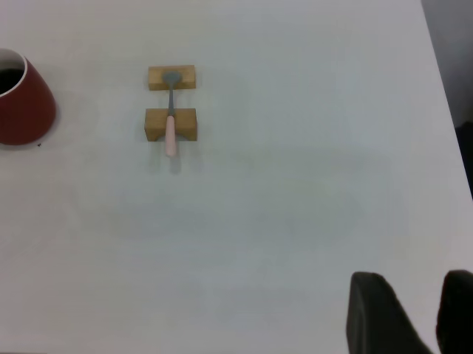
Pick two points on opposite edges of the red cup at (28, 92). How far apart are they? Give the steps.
Real size ≈ 9.9 cm
Edges: (28, 60), (28, 143)
Size in the image = 143 - 60 = 83 px
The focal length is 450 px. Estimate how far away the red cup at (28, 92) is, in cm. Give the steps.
Depth = focal length · real size / size in the image = 450 · 9.9 / 83 = 53.7 cm
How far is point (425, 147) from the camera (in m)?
0.557
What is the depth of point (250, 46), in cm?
62.8
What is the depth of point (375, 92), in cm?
59.6
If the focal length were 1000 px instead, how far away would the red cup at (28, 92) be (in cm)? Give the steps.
Depth = focal length · real size / size in the image = 1000 · 9.9 / 83 = 119.3 cm
